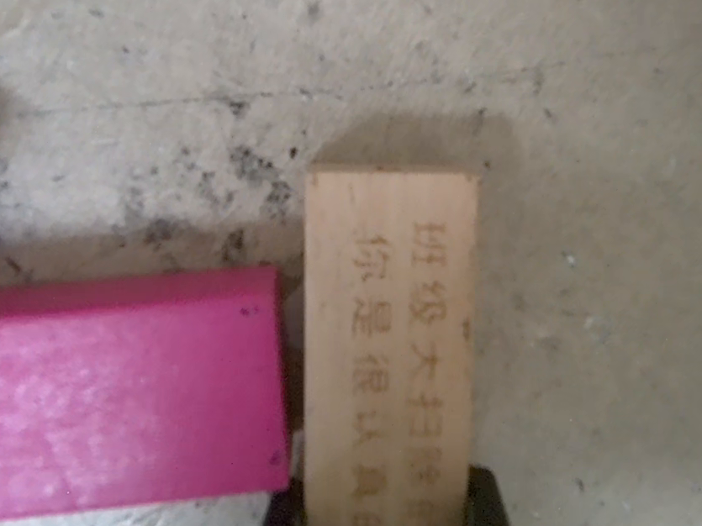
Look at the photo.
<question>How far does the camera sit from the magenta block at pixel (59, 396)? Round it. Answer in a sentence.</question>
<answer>From the lens, the magenta block at pixel (59, 396) is about 8 cm away.</answer>
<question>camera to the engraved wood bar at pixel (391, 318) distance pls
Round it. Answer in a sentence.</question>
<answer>Seen from the camera, the engraved wood bar at pixel (391, 318) lies at a depth of 8 cm.</answer>
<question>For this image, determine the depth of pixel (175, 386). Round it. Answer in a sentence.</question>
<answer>The camera is separated from pixel (175, 386) by 8 cm.</answer>
